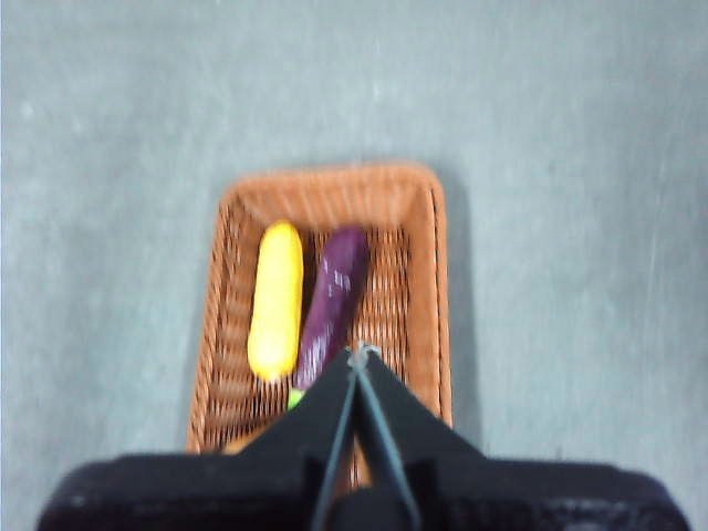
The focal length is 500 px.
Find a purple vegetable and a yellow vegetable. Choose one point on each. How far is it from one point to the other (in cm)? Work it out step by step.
Purple vegetable: pixel (330, 304), depth ≈ 39.8 cm
Yellow vegetable: pixel (274, 302), depth ≈ 40.6 cm
Gap in the image plane ≈ 4.6 cm
Depth gap = 40.6 − 39.8 = 0.8 cm
Distance = √(gap in the image plane² + depth gap²) = √(4.6² + 0.8²) = 4.7 cm
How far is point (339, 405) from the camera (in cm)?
9.5
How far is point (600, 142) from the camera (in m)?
0.466
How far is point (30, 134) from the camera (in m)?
0.568
